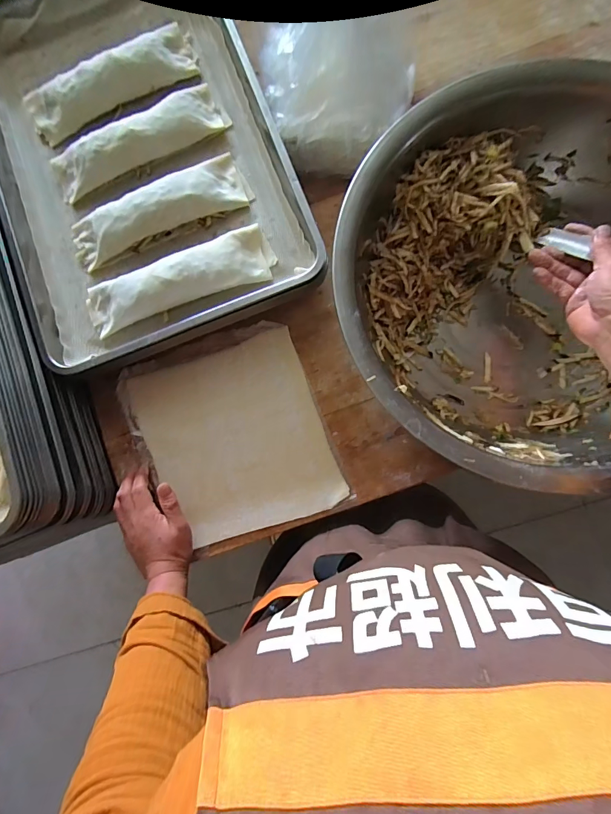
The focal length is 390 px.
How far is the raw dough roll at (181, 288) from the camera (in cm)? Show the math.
Endpoints: (89, 314), (271, 249)
Actual size ≈ 26.4 cm
Apparent size = √((271 - 89)² + (314 - 249)²) = 193 px
Depth = focal length · actual size / apparent size = 390 · 26.4 / 193 = 53.3 cm
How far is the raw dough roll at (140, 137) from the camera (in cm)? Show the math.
Endpoints: (58, 180), (215, 104)
Actual size ≈ 25.2 cm
Apparent size = √((215 - 58)² + (180 - 104)²) = 174 px
Depth = focal length · actual size / apparent size = 390 · 25.2 / 174 = 56.5 cm
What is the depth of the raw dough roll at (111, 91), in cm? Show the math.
Endpoints: (34, 123), (190, 44)
Actual size ≈ 25.8 cm
Apparent size = √((190 - 34)² + (123 - 44)²) = 175 px
Depth = focal length · actual size / apparent size = 390 · 25.8 / 175 = 57.5 cm
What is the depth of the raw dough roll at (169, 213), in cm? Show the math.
Endpoints: (74, 247), (241, 176)
Actual size ≈ 25.4 cm
Apparent size = √((241 - 74)² + (247 - 176)²) = 181 px
Depth = focal length · actual size / apparent size = 390 · 25.4 / 181 = 54.7 cm
